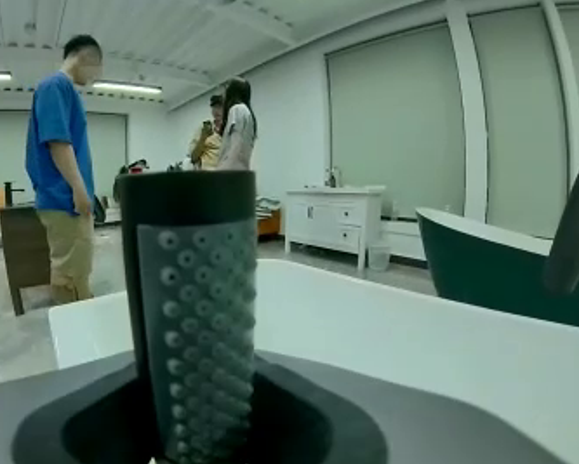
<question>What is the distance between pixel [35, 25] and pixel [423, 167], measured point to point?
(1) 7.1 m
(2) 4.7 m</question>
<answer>2</answer>
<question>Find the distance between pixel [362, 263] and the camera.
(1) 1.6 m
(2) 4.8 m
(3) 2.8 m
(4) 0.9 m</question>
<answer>3</answer>
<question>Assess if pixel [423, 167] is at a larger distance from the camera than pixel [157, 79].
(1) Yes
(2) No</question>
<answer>2</answer>
